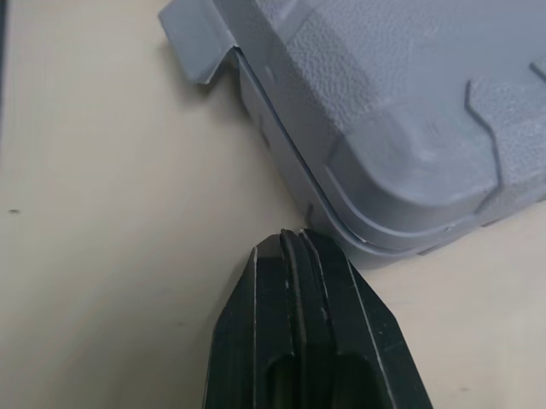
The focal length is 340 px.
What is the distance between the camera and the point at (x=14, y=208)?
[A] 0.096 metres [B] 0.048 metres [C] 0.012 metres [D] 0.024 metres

A

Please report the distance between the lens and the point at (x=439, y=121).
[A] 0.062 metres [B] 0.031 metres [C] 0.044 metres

A

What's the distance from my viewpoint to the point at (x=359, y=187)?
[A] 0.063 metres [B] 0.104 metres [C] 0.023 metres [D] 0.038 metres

A

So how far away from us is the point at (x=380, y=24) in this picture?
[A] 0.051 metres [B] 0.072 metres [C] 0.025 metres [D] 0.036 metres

B

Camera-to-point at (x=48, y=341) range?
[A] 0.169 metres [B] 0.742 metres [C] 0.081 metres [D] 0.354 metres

C

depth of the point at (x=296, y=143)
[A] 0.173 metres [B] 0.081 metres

B

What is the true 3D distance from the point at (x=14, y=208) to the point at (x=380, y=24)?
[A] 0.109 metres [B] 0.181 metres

A

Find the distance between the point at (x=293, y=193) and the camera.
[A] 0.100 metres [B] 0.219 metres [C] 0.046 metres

A

